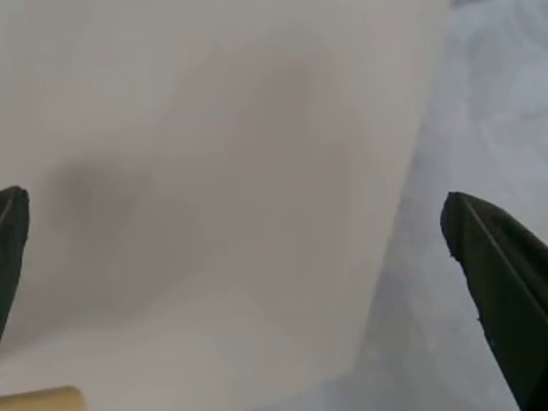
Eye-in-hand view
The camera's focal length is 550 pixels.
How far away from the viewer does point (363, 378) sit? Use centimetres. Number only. 64.9
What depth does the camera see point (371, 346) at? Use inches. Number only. 25.7
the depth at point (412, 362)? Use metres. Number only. 0.633
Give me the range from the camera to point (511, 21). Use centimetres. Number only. 66.5
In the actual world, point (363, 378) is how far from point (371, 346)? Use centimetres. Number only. 3.8
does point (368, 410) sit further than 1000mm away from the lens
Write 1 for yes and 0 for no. 0
